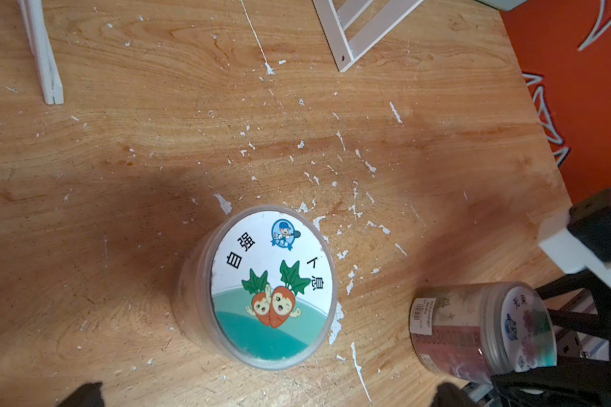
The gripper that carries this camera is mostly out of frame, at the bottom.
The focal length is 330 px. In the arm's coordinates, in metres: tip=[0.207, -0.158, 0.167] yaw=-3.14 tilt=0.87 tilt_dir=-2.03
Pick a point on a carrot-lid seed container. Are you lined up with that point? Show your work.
Carrot-lid seed container: at (272, 287)
Where the gripper would land if lowered vertically: (159, 351)
Offset right in the image ≈ 0.040 m
Offset up in the image ≈ 0.035 m
Image right, in the arm's axes = (cos(yaw), sin(yaw)) = (cos(-3.14), sin(-3.14)) = (-1.000, -0.002)
Image up, in the arm's axes = (-sin(yaw), cos(yaw)) = (0.002, -1.000)
Move = offset right × image right + offset up × image up = 0.040 × (-1.000, -0.002) + 0.035 × (0.002, -1.000) = (-0.040, -0.035) m
New position = tip + move = (0.207, -0.158) + (-0.040, -0.035) = (0.167, -0.193) m
Distance to move = √((-0.040)² + (-0.035)²) = 0.053 m
Lined up (within 0.02 m)? 0.053 ≥ 0.02, so no
